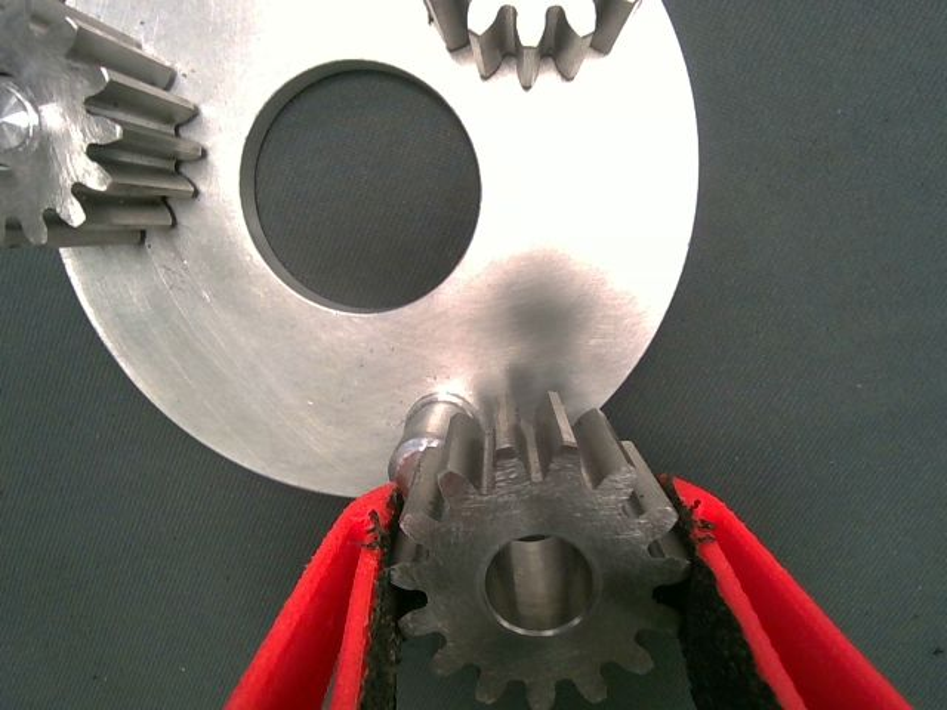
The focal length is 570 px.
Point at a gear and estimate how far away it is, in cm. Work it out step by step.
Position in the image: (527, 516)
Edges: (400, 585), (674, 525)
Apparent span = √((674 - 400)² + (585 - 525)²) = 280 px
True span ≈ 3.8 cm
Depth = focal length · true span / apparent span = 570 · 3.8 / 280 = 7.7 cm
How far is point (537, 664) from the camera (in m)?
0.080
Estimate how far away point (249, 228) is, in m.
0.122
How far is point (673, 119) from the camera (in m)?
0.113
